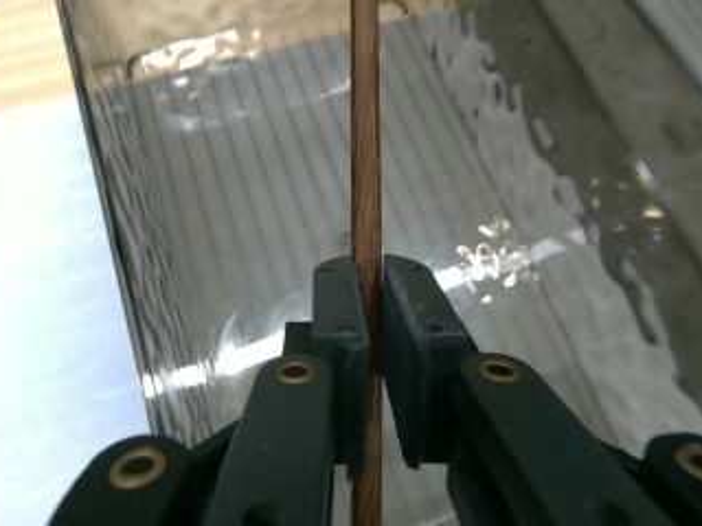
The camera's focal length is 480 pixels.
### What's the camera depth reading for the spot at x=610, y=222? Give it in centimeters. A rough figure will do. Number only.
21

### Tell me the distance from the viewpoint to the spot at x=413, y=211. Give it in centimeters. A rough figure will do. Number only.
21

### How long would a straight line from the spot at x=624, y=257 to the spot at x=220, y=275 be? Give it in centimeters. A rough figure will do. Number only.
17

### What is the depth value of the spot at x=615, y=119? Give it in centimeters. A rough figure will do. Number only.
19

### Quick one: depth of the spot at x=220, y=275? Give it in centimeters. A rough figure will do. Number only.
19

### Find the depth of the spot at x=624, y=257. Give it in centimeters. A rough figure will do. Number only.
21

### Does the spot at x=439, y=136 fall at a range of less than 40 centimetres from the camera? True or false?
True.

